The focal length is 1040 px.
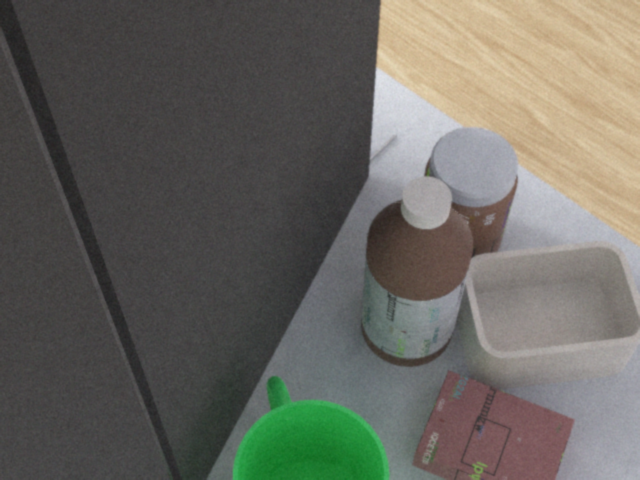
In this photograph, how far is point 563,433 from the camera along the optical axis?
70.8 cm

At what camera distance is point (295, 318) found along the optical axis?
783mm

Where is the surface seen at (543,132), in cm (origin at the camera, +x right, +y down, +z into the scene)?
(40.4, -19.4, 188.1)

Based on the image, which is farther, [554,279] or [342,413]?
[554,279]

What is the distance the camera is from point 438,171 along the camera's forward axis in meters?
0.73

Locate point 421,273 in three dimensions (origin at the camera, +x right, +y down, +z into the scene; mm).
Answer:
(64, 21, 655)

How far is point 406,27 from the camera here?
2012mm

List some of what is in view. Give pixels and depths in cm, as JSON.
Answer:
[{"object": "bin", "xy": [549, 315], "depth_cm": 78.1}, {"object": "jar", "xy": [477, 181], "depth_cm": 72.3}]

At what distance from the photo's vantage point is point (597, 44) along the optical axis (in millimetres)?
1989

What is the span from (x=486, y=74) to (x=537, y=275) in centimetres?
122.9

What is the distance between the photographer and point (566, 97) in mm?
1923

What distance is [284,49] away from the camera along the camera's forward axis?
1.751 ft

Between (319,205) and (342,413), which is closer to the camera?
(342,413)

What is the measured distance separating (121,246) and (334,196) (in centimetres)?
34.3

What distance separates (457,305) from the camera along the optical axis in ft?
2.34

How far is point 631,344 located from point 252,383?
26.5 centimetres

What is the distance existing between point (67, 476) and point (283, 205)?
203mm

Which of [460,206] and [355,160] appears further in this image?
[355,160]
